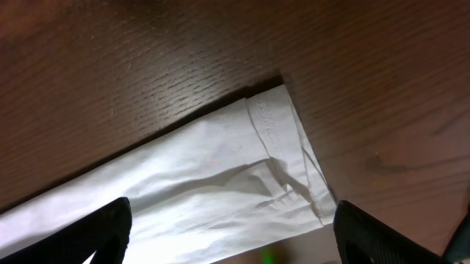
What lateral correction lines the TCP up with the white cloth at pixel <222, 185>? left 0.9 centimetres
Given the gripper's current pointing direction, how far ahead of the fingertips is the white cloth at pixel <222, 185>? 9.5 centimetres
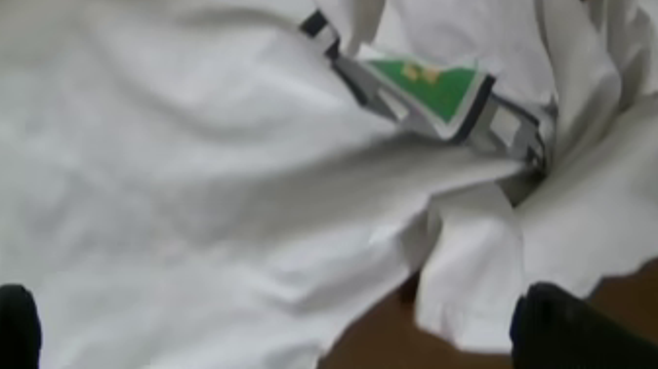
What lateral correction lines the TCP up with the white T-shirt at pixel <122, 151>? left 6.6 centimetres
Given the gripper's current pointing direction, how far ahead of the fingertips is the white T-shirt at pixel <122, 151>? 15.6 centimetres
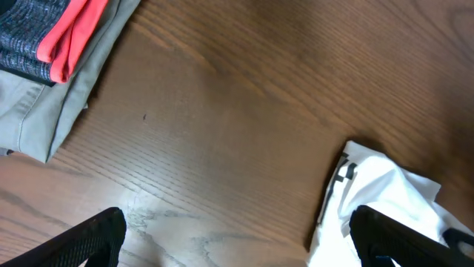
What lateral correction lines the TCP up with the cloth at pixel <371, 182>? right 17.1 centimetres
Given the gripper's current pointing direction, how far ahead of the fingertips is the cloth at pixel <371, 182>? 17.8 centimetres
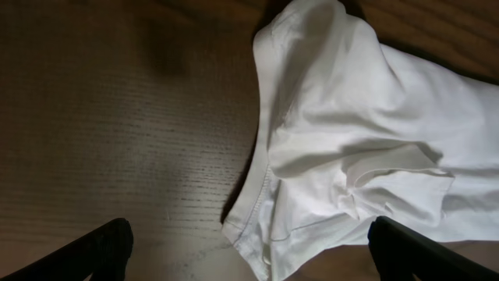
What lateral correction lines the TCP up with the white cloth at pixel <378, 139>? right 11.0 centimetres
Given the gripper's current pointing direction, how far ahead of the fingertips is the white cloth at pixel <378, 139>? 12.5 centimetres
